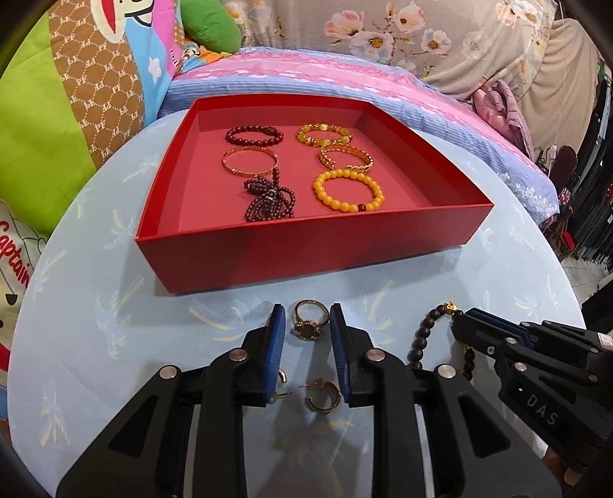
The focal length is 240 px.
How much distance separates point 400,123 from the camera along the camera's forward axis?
0.236 meters

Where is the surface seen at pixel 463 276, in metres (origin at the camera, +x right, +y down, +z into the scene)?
(0.129, 0.023, 0.163)

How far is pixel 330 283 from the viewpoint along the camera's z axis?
0.145 meters

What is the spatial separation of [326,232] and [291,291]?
4.5 centimetres

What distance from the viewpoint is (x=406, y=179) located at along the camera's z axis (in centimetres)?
23.8

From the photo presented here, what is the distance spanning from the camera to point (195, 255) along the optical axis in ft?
0.331

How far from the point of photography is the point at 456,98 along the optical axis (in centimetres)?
87.8

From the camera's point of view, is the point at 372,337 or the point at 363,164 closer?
the point at 372,337

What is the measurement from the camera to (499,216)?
237 mm

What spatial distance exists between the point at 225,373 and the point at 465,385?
80 millimetres

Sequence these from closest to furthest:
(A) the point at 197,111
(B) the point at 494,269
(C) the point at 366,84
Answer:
(B) the point at 494,269
(A) the point at 197,111
(C) the point at 366,84

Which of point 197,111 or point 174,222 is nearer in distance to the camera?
point 174,222

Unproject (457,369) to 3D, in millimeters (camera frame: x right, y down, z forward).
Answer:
(97, 77, 114)

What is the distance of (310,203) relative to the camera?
0.617 ft

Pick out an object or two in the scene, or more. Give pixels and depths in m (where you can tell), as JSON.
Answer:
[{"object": "ring", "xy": [310, 325]}, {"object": "earrings", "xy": [324, 395], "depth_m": 0.102}]

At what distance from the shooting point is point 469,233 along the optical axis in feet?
0.547

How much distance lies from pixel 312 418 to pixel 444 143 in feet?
1.582

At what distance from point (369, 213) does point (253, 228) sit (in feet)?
0.181
